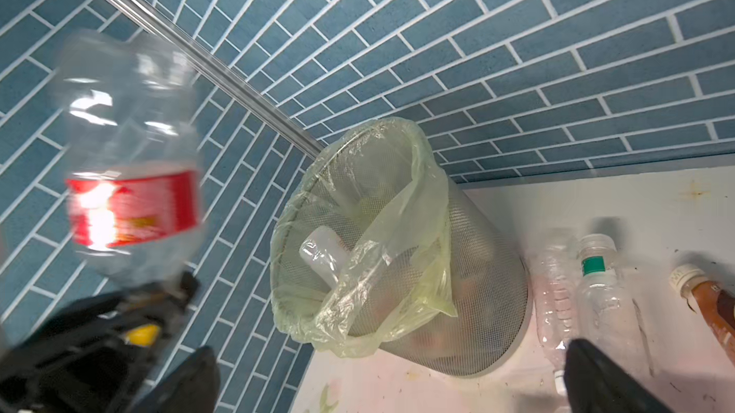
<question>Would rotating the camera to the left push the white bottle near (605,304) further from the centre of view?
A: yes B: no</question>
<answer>A</answer>
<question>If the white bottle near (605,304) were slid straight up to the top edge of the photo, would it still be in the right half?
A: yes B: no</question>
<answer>A</answer>
